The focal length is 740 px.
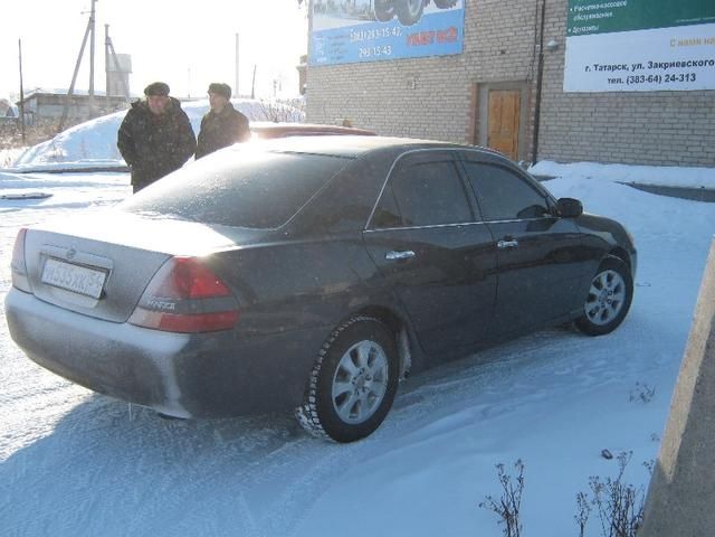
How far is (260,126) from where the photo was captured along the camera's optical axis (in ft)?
29.2

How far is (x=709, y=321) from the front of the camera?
6.23 feet

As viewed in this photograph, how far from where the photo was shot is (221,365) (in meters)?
3.05

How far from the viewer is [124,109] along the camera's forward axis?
1521 inches

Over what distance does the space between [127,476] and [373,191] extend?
180cm

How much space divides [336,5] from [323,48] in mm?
1230

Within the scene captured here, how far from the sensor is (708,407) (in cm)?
192

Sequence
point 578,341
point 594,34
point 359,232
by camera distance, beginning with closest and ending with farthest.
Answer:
point 359,232
point 578,341
point 594,34

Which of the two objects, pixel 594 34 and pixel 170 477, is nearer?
pixel 170 477

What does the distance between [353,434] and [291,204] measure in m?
1.16

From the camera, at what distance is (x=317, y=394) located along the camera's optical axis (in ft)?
11.2

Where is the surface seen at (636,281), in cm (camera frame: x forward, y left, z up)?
(724, -273, -13)

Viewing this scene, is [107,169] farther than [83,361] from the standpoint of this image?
Yes

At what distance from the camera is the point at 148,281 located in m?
3.05

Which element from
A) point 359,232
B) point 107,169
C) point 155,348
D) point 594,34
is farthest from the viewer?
point 107,169

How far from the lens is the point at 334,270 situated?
3.43 meters

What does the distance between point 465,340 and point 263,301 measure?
4.92ft

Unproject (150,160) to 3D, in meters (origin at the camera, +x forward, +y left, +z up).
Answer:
(6.67, 1.87, 0.97)

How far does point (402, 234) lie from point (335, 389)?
89cm

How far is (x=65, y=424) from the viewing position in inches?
146

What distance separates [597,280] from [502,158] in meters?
1.34

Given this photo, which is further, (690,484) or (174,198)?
(174,198)

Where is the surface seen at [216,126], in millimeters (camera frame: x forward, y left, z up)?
(7176, 1372, 1372)
